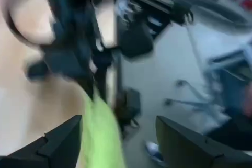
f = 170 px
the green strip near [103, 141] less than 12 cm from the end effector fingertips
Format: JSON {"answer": false}
